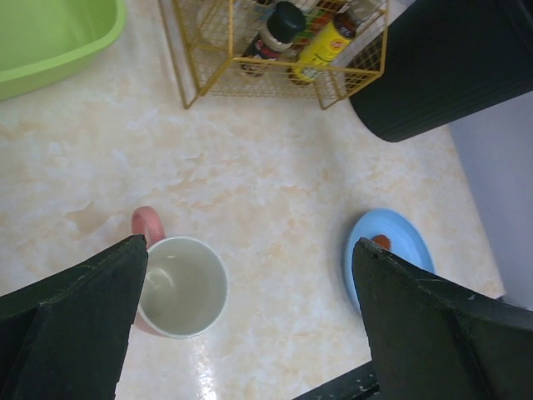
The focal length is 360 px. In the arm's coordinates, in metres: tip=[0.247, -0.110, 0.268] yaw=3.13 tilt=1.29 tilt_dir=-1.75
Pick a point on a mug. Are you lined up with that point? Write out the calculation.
Mug: pixel (184, 289)
Where the gripper would land if lowered straight down: (119, 301)
Offset right in the picture ≈ 0.054 m
Offset up in the picture ≈ 0.011 m
Picture right, in the arm's axes = (cos(yaw), sin(yaw)) = (cos(3.13), sin(3.13)) = (-1.000, 0.012)
Picture up, in the arm's axes = (-sin(yaw), cos(yaw)) = (-0.012, -1.000)
Move = offset right · picture right + offset up · picture up = 0.054 · (-1.000, 0.012) + 0.011 · (-0.012, -1.000) = (-0.054, -0.010) m
Goal = tip + move = (0.247, -0.110) + (-0.054, -0.010) = (0.193, -0.120) m
Length of the move = √((-0.054)² + (-0.010)²) = 0.055 m
Lined up (within 0.02 m)? 0.055 ≥ 0.02, so no
